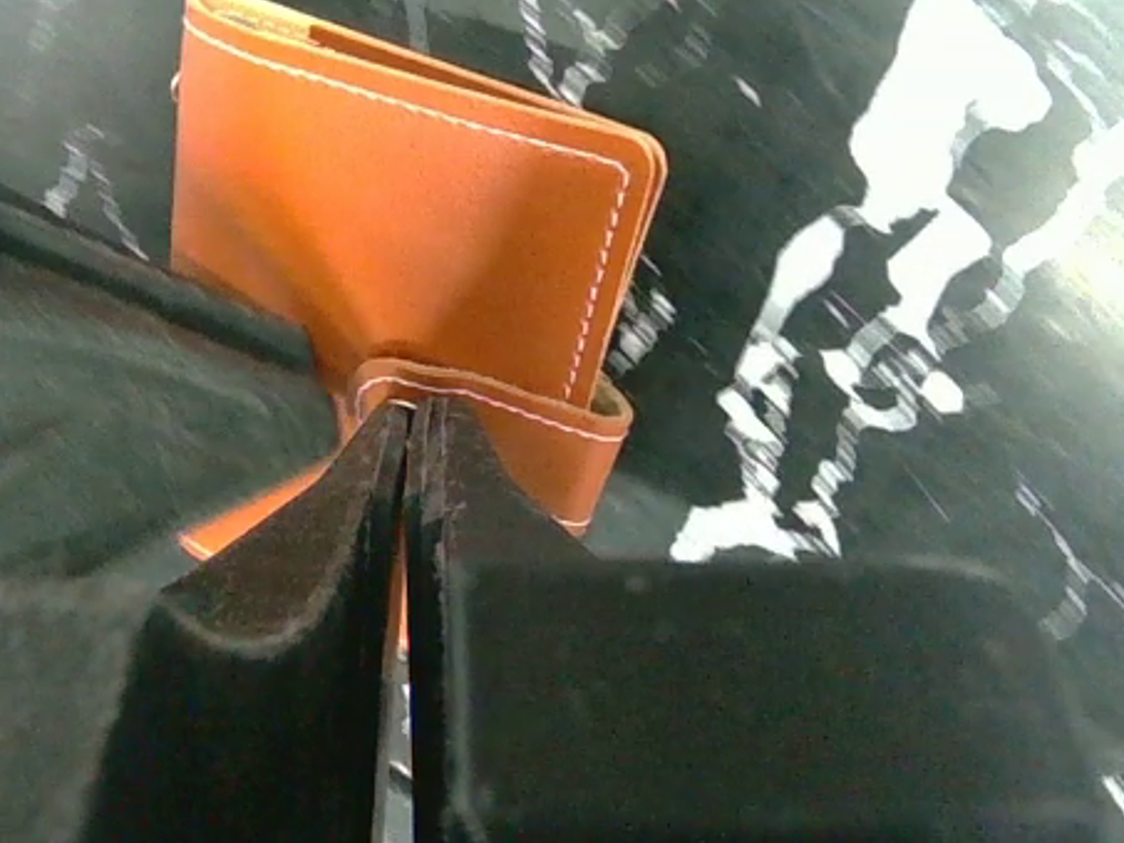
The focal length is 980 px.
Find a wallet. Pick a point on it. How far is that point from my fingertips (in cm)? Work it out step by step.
Where the fingertips would meet: at (414, 417), depth ~ 14.9 cm
Wallet: at (447, 221), depth ~ 13.5 cm
Ahead = object depth - fingertip depth = 13.5 - 14.9 = -1.4 cm
Right of the fingertips ~ 0.5 cm
Down from the fingertips ~ -2.8 cm
Distance = sqrt(ahead**2 + right**2 + down**2) = sqrt((-1.4)**2 + 0.5**2 + (-2.8)**2) = 3.2 cm
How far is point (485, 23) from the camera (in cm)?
13.0
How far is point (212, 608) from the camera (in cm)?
7.2
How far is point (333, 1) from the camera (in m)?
0.137
